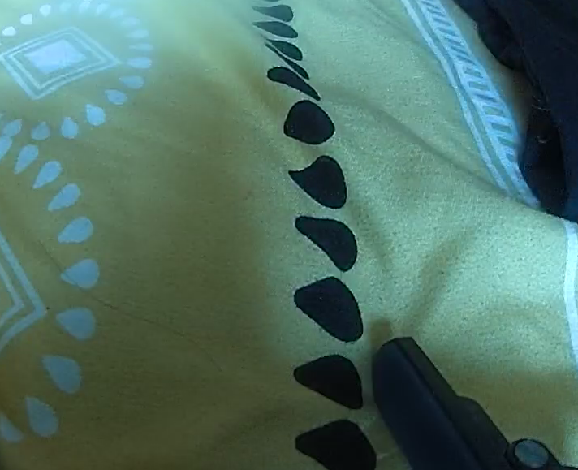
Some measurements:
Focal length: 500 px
* **nearer the camera, point column 472, row 450 or point column 373, row 468:** point column 472, row 450
* **point column 390, row 408 range from camera (inches):** 4.0
* **lens-to-point column 441, row 348 distance (inches):** 4.7
* **point column 445, row 460 depth from viewpoint (inches):** 3.2
* **camera range to point column 374, row 466 (inches):** 4.0
* **point column 218, row 456 z distance from camera (inches):** 3.7
